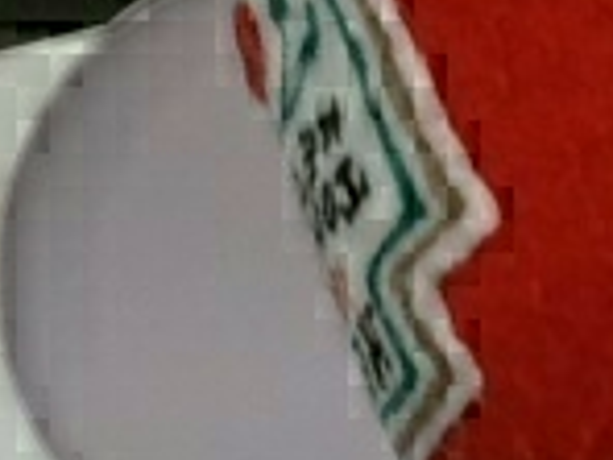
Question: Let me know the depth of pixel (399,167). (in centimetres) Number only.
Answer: 12.3

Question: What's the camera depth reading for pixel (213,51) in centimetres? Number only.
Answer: 51.1

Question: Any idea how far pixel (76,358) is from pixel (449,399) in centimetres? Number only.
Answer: 40.9

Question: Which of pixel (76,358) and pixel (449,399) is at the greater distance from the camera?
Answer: pixel (76,358)

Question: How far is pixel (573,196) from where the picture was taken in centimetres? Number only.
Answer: 11.6

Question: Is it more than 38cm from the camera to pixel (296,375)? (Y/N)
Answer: Y

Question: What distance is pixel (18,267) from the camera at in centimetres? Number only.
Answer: 51.7

